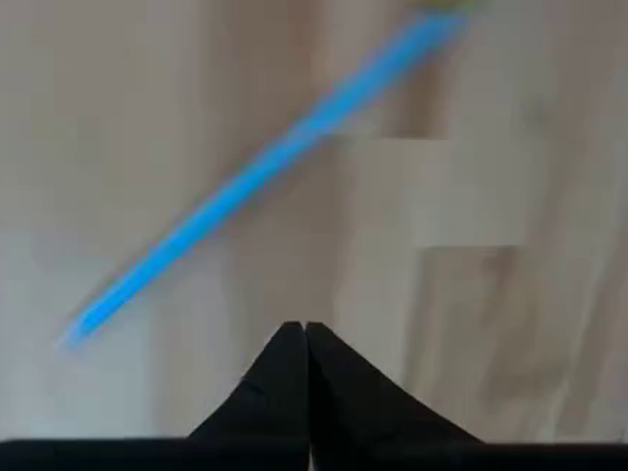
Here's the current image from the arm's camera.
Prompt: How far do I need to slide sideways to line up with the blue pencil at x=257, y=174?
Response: Left by 0.014 m.

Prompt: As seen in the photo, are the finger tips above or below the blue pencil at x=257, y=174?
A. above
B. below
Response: B

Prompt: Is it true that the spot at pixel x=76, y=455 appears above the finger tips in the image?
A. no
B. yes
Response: A

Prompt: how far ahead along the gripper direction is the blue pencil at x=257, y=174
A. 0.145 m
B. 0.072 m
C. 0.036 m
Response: B

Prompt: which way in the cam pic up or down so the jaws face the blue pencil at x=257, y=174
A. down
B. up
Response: B

